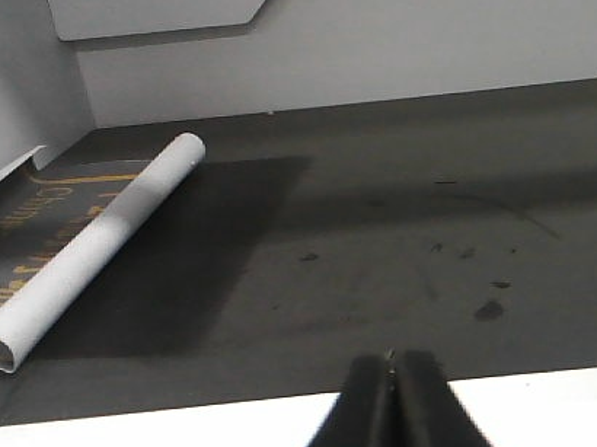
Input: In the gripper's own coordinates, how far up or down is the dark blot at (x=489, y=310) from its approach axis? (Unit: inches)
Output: It's 6.1 inches down.
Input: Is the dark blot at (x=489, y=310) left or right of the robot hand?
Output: Easy: right.
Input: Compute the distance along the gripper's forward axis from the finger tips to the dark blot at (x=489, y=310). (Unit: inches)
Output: That'd be 12.3 inches.
